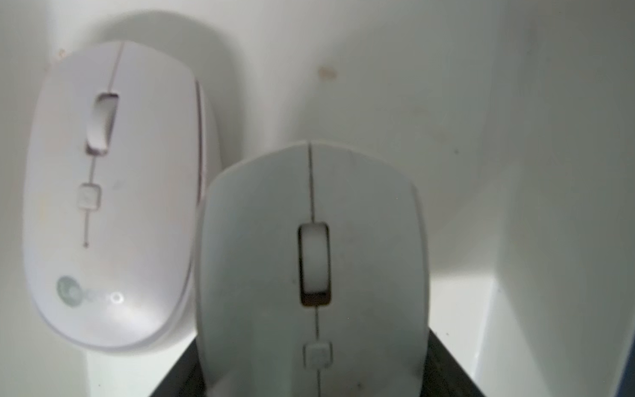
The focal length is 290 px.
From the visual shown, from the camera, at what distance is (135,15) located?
0.300ft

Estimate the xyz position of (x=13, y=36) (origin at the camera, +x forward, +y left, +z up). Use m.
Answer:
(0.084, 0.095, 0.047)

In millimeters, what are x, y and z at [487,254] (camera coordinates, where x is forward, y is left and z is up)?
(111, -63, -19)

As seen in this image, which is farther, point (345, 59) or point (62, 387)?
point (62, 387)

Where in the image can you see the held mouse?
(312,275)

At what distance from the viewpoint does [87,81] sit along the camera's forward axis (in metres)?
0.081

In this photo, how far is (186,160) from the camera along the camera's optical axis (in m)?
0.086

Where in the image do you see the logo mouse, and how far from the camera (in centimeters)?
(107,195), 8.3 centimeters

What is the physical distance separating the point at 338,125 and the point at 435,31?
42mm

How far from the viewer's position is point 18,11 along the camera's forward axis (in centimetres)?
8.4

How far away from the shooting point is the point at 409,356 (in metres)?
0.080

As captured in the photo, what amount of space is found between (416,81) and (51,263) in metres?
0.126

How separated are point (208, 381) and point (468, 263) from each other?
94mm

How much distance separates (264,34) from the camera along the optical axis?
0.302 feet

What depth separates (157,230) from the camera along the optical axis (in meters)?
0.087

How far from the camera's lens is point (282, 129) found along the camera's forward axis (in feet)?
0.333

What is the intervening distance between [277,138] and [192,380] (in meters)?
0.070

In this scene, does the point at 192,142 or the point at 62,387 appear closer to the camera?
the point at 192,142
